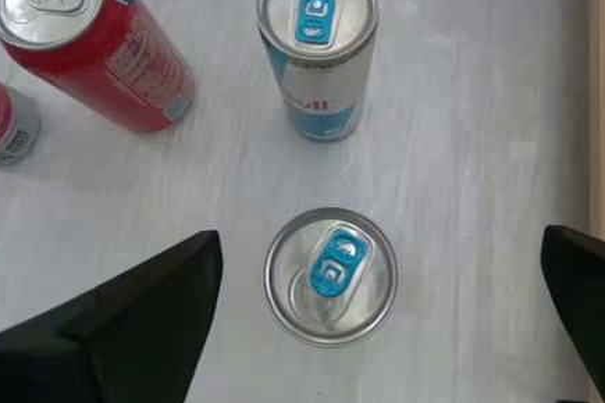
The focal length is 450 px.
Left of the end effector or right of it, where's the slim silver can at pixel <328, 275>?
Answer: left
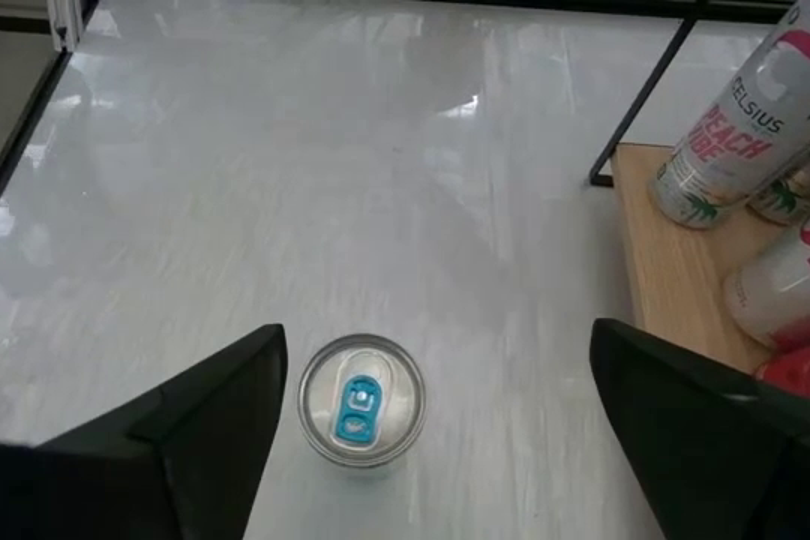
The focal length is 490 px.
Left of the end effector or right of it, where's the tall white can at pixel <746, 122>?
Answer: right
